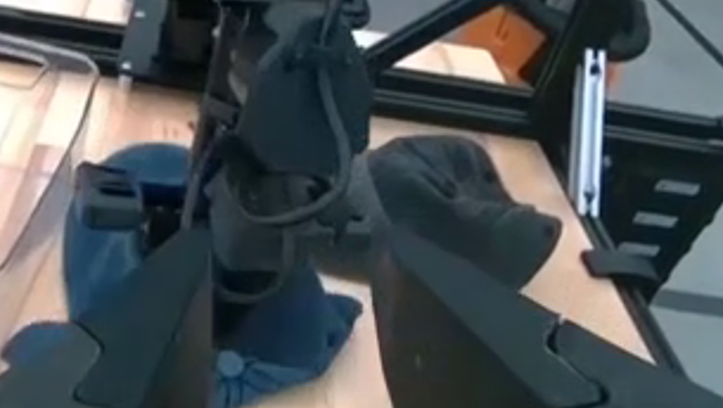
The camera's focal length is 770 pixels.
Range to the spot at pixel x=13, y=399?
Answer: Approximately 5.9 cm
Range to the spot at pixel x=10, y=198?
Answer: Approximately 53.7 cm
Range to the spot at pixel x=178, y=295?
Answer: Approximately 8.0 cm
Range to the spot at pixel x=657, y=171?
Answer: Approximately 83.2 cm
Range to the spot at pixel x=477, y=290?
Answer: Approximately 8.7 cm
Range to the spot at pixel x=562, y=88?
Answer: Approximately 77.4 cm
